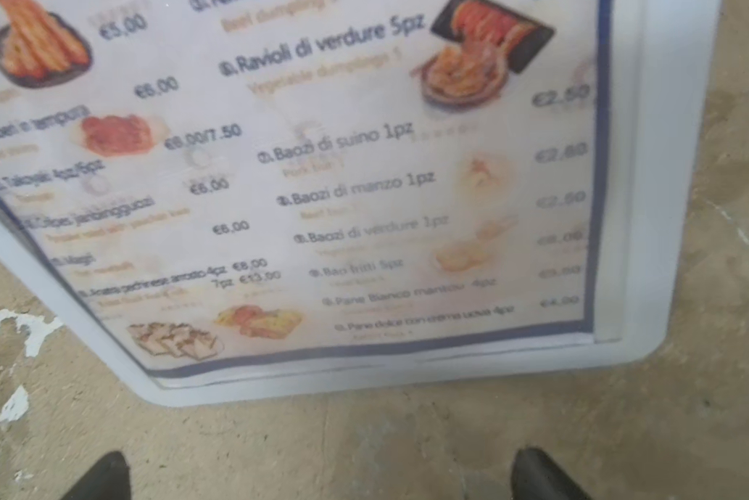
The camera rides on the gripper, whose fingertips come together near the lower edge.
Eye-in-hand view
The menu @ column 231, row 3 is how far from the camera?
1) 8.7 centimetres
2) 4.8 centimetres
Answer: 1
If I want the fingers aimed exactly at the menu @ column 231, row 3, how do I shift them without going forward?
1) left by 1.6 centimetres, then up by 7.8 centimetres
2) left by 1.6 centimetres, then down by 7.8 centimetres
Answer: 1
